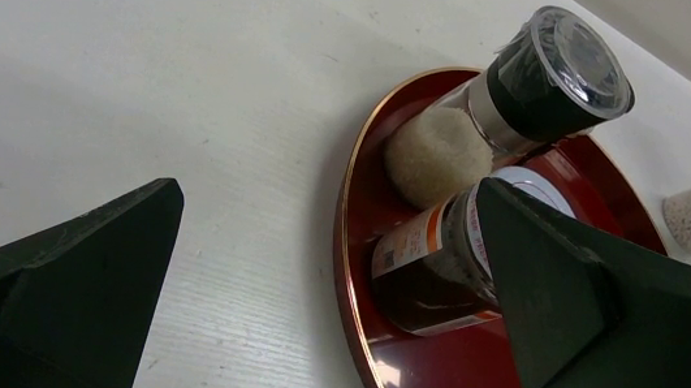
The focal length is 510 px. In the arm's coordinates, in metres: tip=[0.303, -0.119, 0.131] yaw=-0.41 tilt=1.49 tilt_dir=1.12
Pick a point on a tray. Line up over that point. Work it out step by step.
Tray: at (447, 386)
Spot straight below the gripper: (200, 293)
Offset right in the image ≈ 0.139 m
Offset up in the image ≈ -0.029 m
Image right, in the arm's axes = (cos(yaw), sin(yaw)) = (cos(-0.41), sin(-0.41)) = (0.917, -0.399)
Image up, in the arm's axes = (-sin(yaw), cos(yaw)) = (0.399, 0.917)
Move = offset right * image right + offset up * image up = 0.139 * (0.917, -0.399) + (-0.029) * (0.399, 0.917) = (0.116, -0.082) m
Goal = tip + move = (0.303, -0.119) + (0.116, -0.082) = (0.419, -0.201) m
Length of the move = sqrt(0.116^2 + (-0.082)^2) = 0.142 m
Lined up before moving (within 0.02 m)? 0.142 >= 0.02, so no
